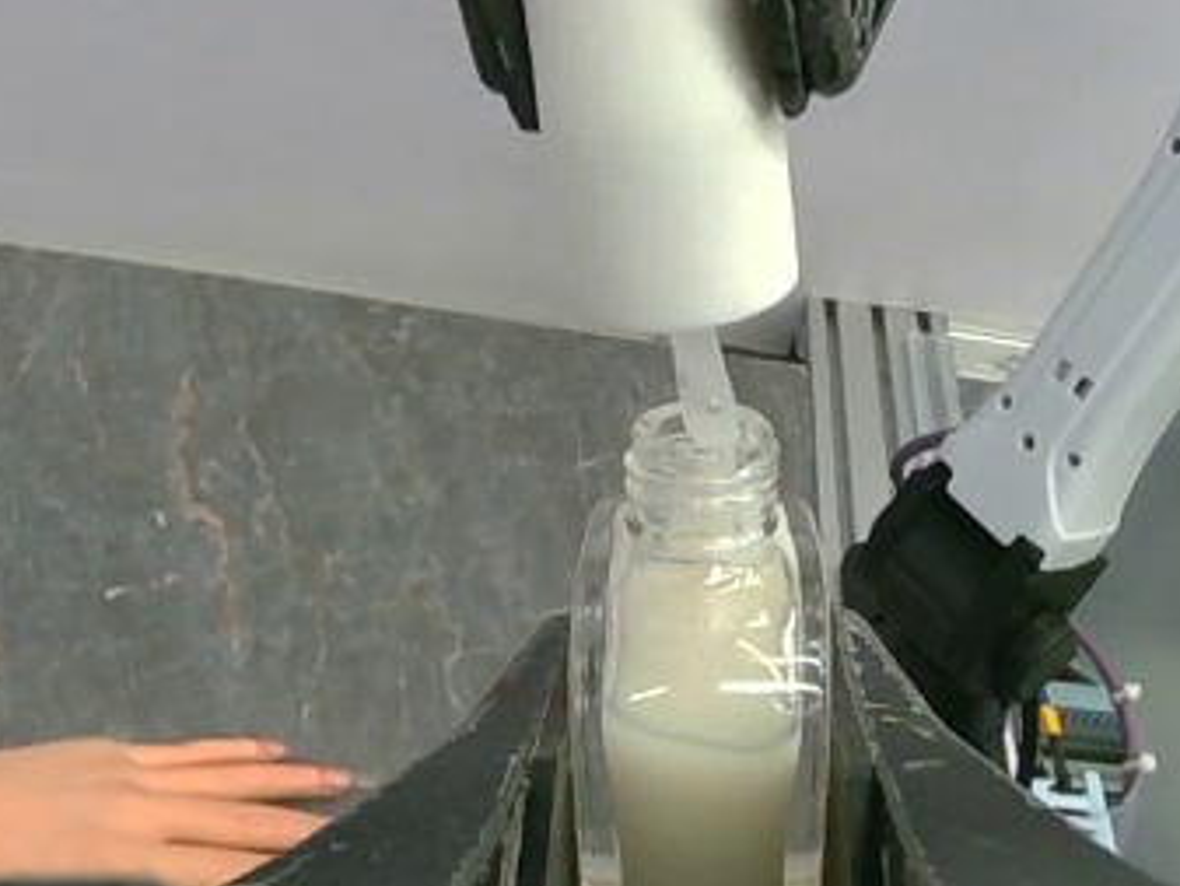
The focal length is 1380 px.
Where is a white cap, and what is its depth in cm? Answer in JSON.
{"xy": [660, 117], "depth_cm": 8.1}
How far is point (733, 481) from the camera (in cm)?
10.5
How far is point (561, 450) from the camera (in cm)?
72.7
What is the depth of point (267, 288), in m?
0.775
